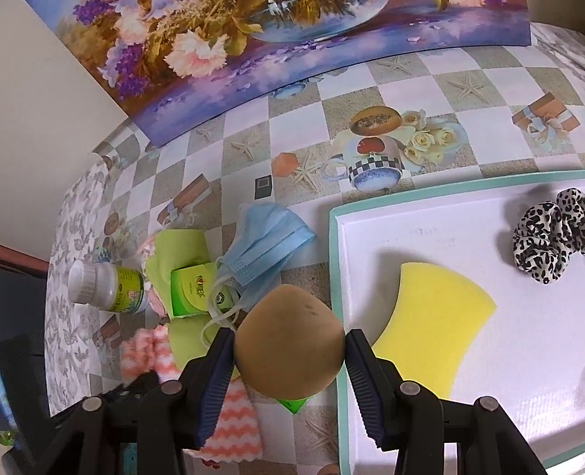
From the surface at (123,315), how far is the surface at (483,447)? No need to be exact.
41 cm
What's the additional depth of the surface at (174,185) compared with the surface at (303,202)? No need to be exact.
9 cm
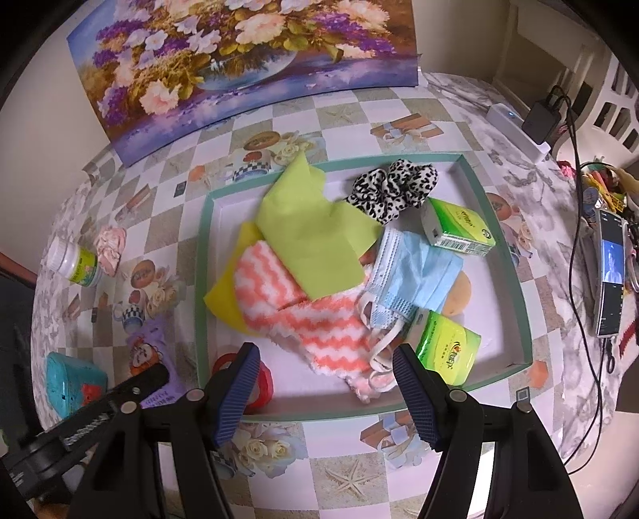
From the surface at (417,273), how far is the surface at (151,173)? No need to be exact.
44 cm
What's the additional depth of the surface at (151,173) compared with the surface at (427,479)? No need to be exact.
17 cm
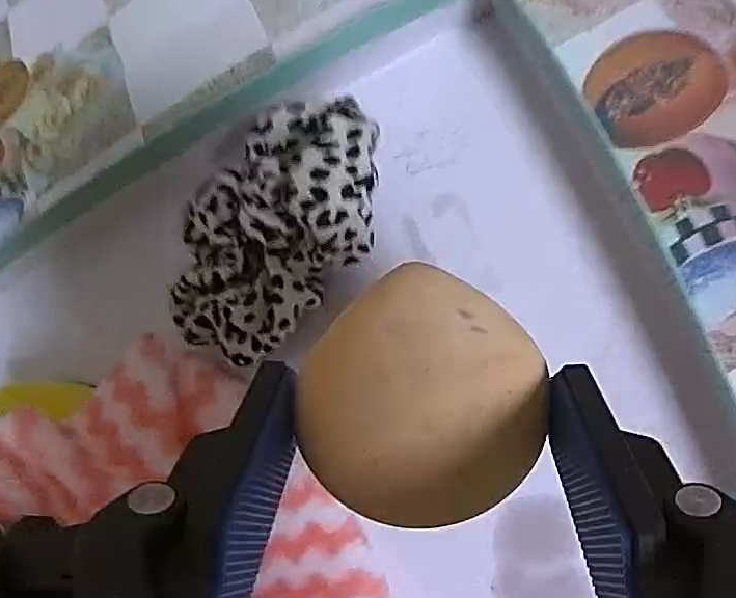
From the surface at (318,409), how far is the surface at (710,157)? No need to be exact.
15 cm
